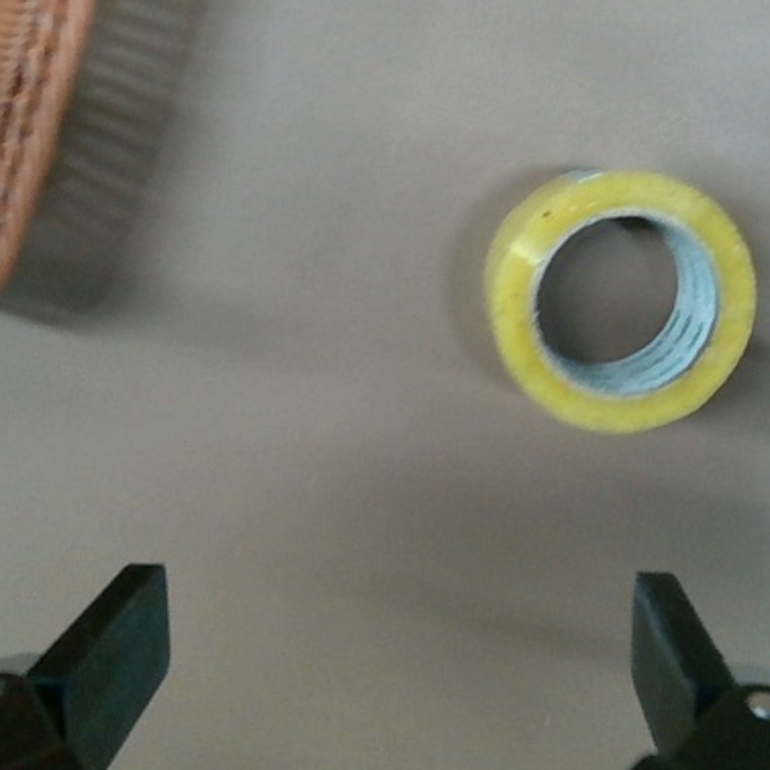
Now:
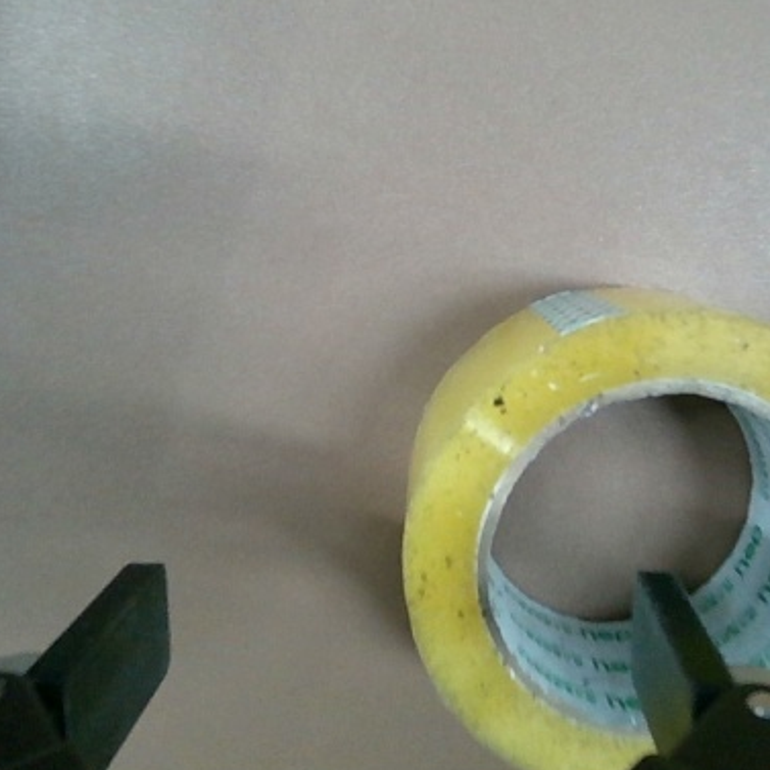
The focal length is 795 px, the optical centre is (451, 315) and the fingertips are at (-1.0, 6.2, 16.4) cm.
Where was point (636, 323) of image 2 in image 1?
[616, 178]
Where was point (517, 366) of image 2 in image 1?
[556, 197]
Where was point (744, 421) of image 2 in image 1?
[672, 244]
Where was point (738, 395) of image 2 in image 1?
[667, 218]
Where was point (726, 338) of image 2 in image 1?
[662, 186]
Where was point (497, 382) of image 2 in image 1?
[546, 205]
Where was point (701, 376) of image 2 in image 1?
[648, 207]
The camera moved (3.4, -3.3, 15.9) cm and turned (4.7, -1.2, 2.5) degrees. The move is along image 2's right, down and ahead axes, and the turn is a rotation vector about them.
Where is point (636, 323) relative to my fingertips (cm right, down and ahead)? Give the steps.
Match in image 1: (616, 178)
Lens distortion: small
Corrected for the turn = (616, 178) rotated by (-4.7, 1.2, -2.5) degrees = (627, 237)
Shift in y = 237 - 323 = -86 px
Pixels from centre = 237 - 315 = -78 px
Depth = (focal length · move down - pixels from centre · move ahead) / shift = (795 · (-3.3) - (-78) · 15.9) / (-86) = (-2623.5 - (-1240.2)) / (-86) = -1383.3 / (-86) = 16.1 cm
Right of the camera = (x - centre x) · depth / focal length = (636 - 451) · 16.1 / 795 = 3.7 cm
Down from the camera = (y - centre y) · depth / focal length = (323 - 315) · 16.1 / 795 = 0.2 cm
From the fingertips = (right, down, depth) - fingertips = (3.7, 0.2, 16.1) - (-1.0, 6.2, 16.4) = (4.7, -6.0, -0.3) cm
Is that point where the fingertips would close? no
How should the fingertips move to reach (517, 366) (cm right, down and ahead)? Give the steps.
Match in image 1: (556, 197)
Lens distortion: small
Corrected for the turn = (556, 197) rotated by (-4.7, 1.2, -2.5) degrees = (568, 258)
Shift in y = 258 - 366 = -108 px
Pixels from centre = 258 - 315 = -57 px
Depth = (focal length · move down - pixels from centre · move ahead) / shift = (795 · (-3.3) - (-57) · 15.9) / (-108) = (-2623.5 - (-906.3)) / (-108) = -1717.2 / (-108) = 15.9 cm
Right of the camera = (x - centre x) · depth / focal length = (517 - 451) · 15.9 / 795 = 1.3 cm
Down from the camera = (y - centre y) · depth / focal length = (366 - 315) · 15.9 / 795 = 1.0 cm
From the fingertips = (right, down, depth) - fingertips = (1.3, 1.0, 15.9) - (-1.0, 6.2, 16.4) = (2.3, -5.2, -0.5) cm
Is that point where the fingertips would close? no
